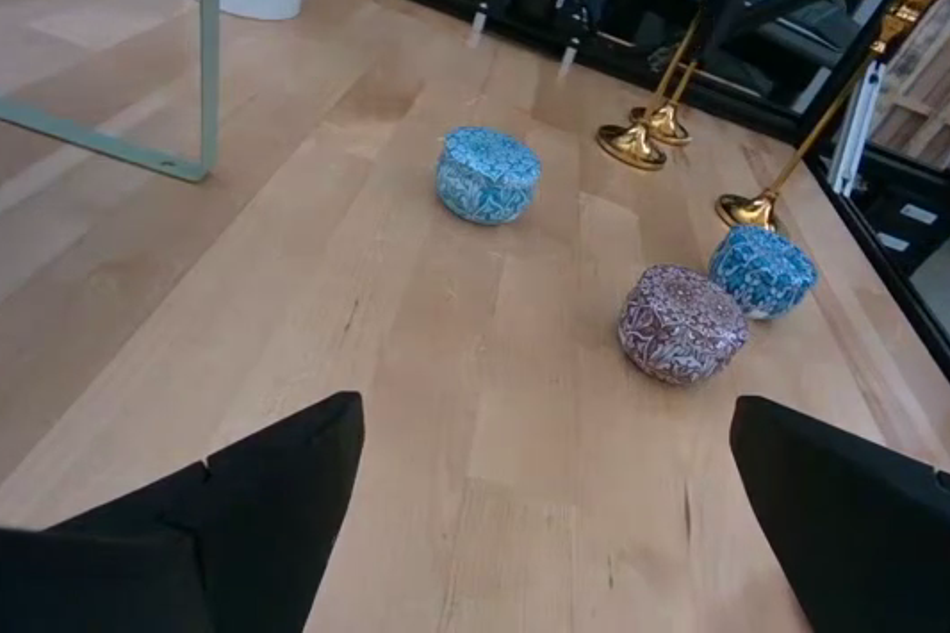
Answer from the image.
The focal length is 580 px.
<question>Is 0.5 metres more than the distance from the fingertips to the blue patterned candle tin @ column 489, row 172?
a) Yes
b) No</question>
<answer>a)</answer>
